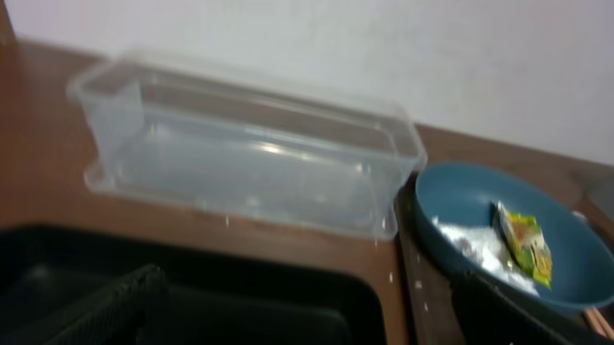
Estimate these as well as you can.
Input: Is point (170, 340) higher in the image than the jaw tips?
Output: no
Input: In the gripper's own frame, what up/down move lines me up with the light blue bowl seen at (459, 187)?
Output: 12.6 cm down
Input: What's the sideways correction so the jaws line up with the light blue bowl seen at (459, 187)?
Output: 19.8 cm to the right
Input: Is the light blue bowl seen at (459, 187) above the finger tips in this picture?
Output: yes
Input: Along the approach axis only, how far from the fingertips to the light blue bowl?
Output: 29.1 cm
